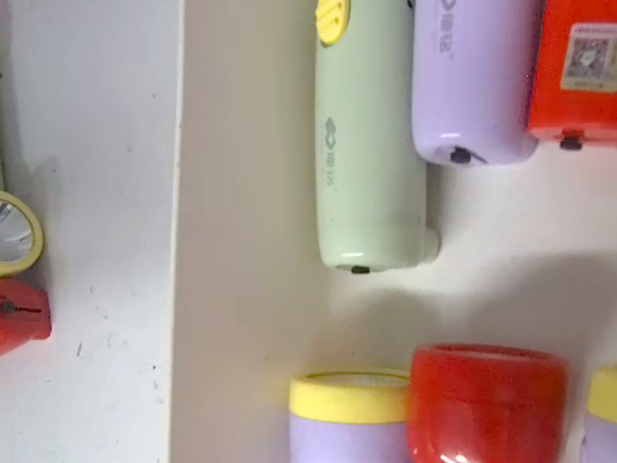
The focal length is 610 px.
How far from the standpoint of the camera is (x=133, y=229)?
1.115 feet

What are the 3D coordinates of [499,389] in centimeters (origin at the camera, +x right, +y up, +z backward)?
(4.9, -3.8, -14.9)

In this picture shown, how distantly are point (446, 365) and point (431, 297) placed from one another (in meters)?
0.054

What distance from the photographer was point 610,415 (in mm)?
127

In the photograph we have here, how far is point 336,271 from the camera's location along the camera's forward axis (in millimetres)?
226

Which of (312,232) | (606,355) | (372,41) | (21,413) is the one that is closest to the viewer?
(606,355)

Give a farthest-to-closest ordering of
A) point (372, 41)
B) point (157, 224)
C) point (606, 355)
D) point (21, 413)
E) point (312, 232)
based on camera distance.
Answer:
1. point (21, 413)
2. point (157, 224)
3. point (312, 232)
4. point (372, 41)
5. point (606, 355)

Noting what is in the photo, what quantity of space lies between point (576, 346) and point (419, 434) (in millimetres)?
56

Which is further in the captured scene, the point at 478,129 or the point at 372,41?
the point at 372,41

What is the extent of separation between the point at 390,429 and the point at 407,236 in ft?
0.185

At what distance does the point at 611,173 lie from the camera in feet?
0.580

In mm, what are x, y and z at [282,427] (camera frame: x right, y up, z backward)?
(-8, -62, -204)

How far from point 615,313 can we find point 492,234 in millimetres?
47

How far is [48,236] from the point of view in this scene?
0.395 metres

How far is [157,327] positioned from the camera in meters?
0.318

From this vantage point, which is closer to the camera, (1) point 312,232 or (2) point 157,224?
(1) point 312,232

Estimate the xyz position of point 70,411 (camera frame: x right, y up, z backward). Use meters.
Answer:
(-0.131, -0.097, -0.360)

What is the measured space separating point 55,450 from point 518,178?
303mm

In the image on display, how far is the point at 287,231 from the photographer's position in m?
0.213

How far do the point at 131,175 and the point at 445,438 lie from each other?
240 mm

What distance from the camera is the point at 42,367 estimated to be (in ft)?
1.261

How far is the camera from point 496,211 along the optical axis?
0.200 meters
